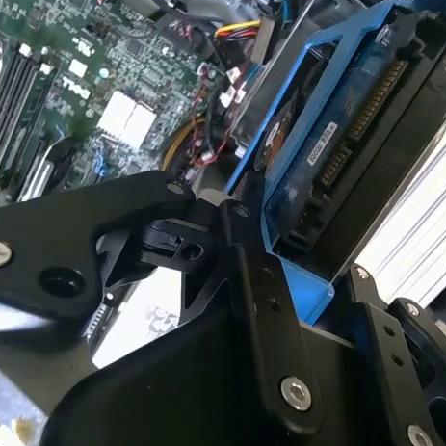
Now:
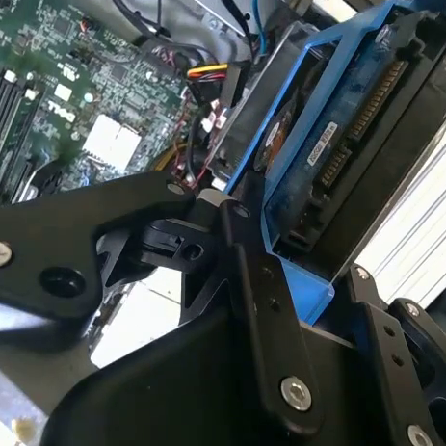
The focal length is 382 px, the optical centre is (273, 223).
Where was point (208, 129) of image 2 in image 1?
[226, 104]
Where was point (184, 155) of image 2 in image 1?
[202, 130]
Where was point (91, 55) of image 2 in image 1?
[106, 29]
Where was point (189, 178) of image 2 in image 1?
[205, 156]
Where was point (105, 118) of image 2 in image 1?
[120, 94]
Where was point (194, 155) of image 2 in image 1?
[213, 130]
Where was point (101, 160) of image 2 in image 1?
[115, 138]
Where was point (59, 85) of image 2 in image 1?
[73, 60]
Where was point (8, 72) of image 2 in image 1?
[23, 46]
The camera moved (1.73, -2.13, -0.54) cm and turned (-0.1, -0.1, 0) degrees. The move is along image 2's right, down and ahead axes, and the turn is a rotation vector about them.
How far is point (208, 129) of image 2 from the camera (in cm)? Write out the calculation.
In image 1: (226, 104)
Lens distortion: small
Without the rotation = (226, 104) rotated by (0.1, 0.1, 0) degrees = (227, 103)
Disparity in y = 103 - 129 = -26 px
Pixels from centre = 103 - 223 = -120 px
Depth = (focal length · move down - pixels from centre · move ahead) / disparity = (382 · (-2.13) - (-120) · (-0.54)) / (-26) = (-813.66 - 64.8) / (-26) = -878.46 / (-26) = 33.8 cm
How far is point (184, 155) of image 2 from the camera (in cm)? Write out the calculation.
In image 1: (202, 130)
Lens distortion: small
Without the rotation = (202, 130) rotated by (0.1, 0.1, 0) degrees = (203, 129)
Disparity in y = 129 - 155 = -26 px
Pixels from centre = 129 - 223 = -94 px
Depth = (focal length · move down - pixels from centre · move ahead) / disparity = (382 · (-2.13) - (-94) · (-0.54)) / (-26) = (-813.66 - 50.76) / (-26) = -864.42 / (-26) = 33.2 cm
